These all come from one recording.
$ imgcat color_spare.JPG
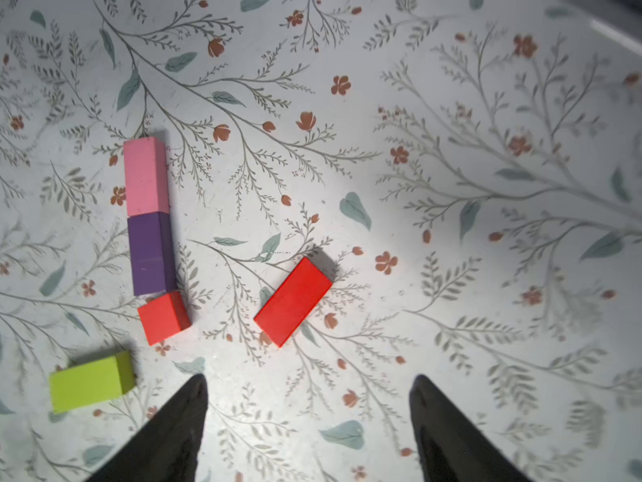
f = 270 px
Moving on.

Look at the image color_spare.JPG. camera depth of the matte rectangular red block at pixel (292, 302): 20.0 centimeters.
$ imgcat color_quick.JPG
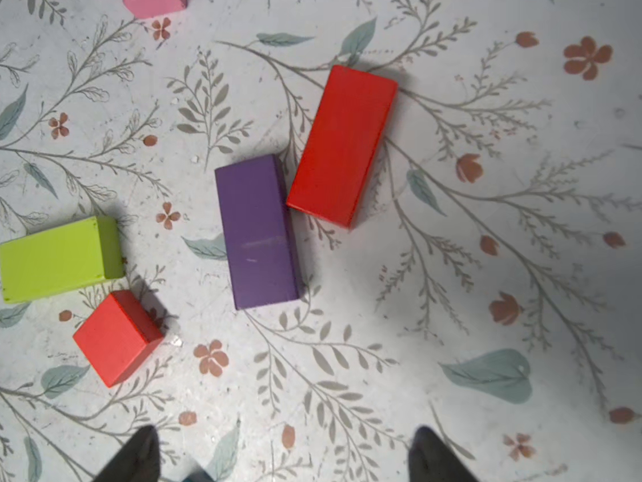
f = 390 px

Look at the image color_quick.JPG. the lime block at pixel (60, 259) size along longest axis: 6.3 centimeters.
